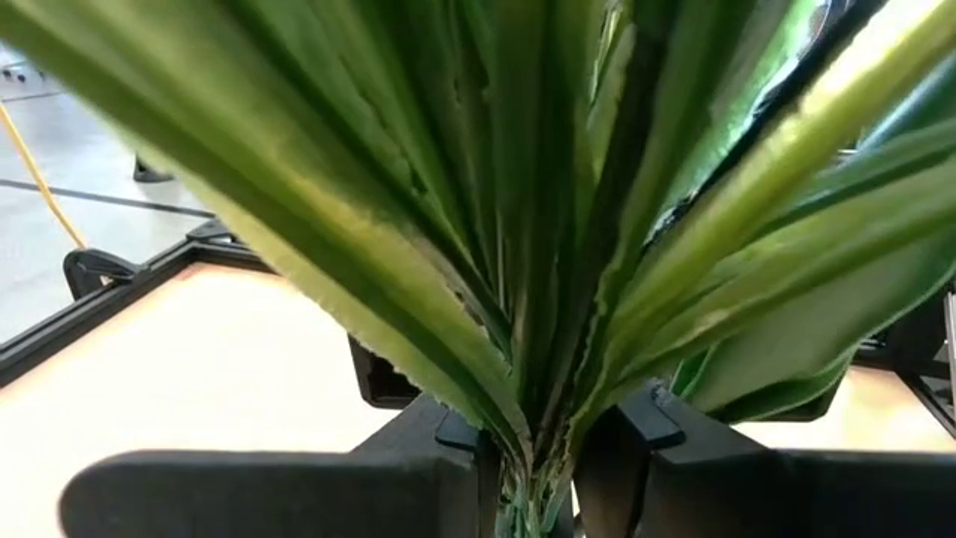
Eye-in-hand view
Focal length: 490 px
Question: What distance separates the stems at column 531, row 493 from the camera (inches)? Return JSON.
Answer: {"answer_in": 3.2}

